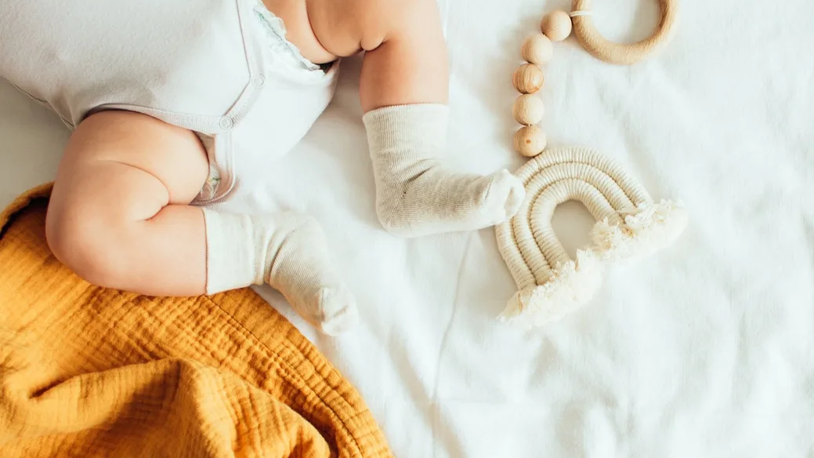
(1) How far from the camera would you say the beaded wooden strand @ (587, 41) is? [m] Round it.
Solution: about 0.66 m
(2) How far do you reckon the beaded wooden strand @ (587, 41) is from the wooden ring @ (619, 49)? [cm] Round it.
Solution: about 2 cm
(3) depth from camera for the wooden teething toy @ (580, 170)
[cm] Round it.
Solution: about 64 cm
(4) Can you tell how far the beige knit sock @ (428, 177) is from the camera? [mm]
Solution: about 629 mm
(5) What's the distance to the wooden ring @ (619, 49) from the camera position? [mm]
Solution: about 660 mm
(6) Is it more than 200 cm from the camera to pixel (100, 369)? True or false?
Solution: false
